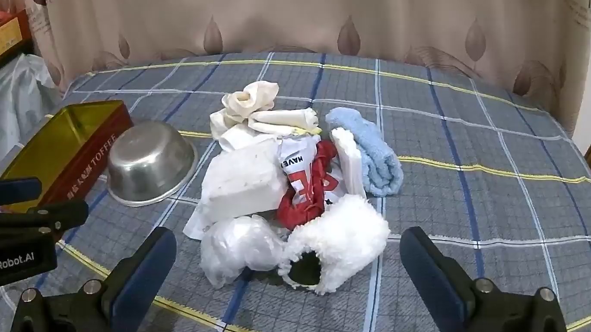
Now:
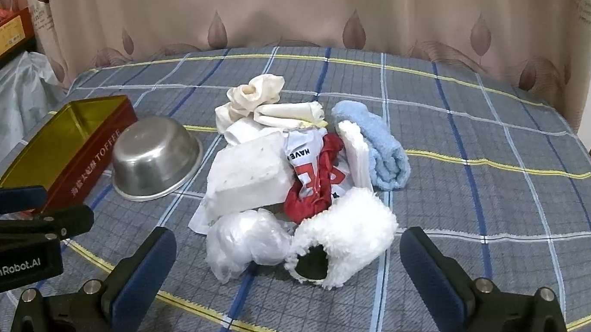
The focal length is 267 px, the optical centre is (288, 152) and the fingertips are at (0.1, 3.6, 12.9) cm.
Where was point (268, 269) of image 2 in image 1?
[261, 275]
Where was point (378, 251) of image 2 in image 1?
[370, 257]
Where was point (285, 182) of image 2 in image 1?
[278, 189]
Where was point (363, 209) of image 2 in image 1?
[356, 215]
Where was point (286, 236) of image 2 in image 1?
[279, 242]
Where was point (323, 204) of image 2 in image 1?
[316, 211]
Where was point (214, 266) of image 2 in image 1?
[208, 272]
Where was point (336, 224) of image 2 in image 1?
[329, 230]
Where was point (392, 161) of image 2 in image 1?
[384, 168]
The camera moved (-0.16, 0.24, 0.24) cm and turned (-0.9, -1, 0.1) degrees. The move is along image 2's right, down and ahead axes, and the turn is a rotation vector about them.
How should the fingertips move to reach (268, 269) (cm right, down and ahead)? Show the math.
Match in image 1: (261, 275)
Lens distortion: small
Without the rotation = (261, 275) rotated by (0.9, 1, -0.1) degrees = (266, 270)
Shift in x = 266 - 268 = -2 px, too small to triangulate
Depth: about 19.5 cm
Right of the camera: about -1.6 cm
Down from the camera: about 9.3 cm
Offset = (right, down, depth) - fingertips = (-1.6, 9.3, 19.5) - (0.1, 3.6, 12.9) = (-1.7, 5.7, 6.6) cm
Between the fingers? no
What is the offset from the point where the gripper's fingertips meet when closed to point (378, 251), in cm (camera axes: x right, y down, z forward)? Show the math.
Match in image 1: (370, 257)
Lens distortion: too large to triangulate
Depth: about 16.6 cm
Right of the camera: about 6.2 cm
Down from the camera: about 6.8 cm
Offset = (right, down, depth) - fingertips = (6.2, 6.8, 16.6) - (0.1, 3.6, 12.9) = (6.1, 3.2, 3.7) cm
Between the fingers? no
